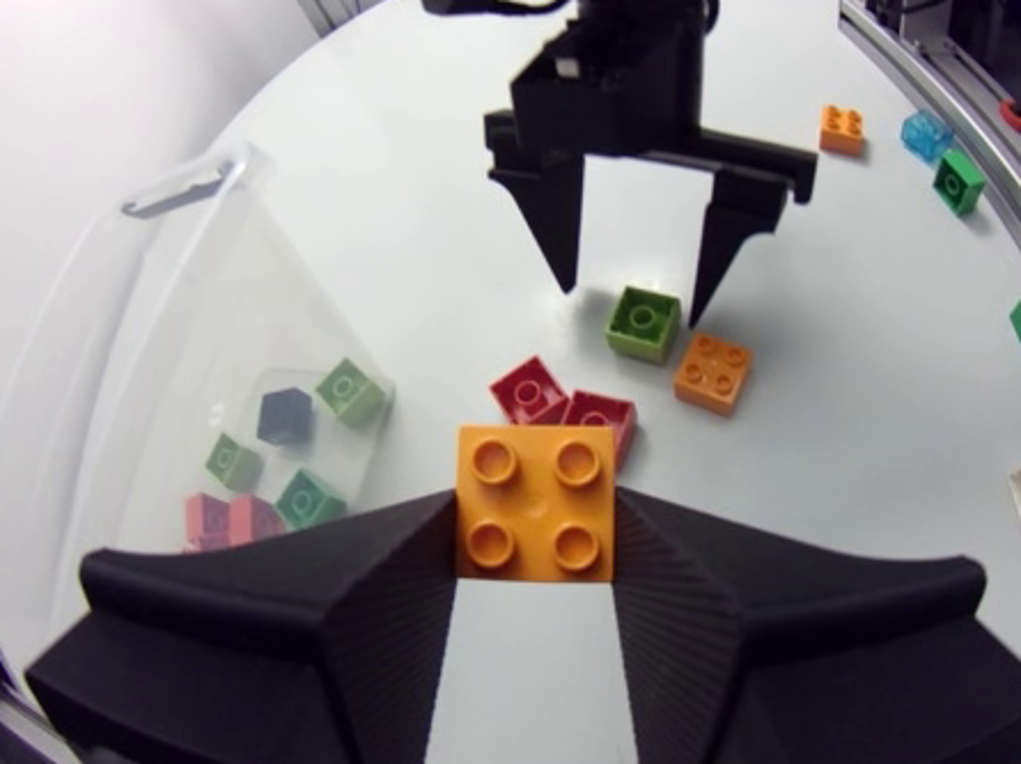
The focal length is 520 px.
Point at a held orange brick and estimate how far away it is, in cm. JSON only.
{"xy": [535, 494], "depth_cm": 9.6}
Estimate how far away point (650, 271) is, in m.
0.30
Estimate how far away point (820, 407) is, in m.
0.24
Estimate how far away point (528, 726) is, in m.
0.20
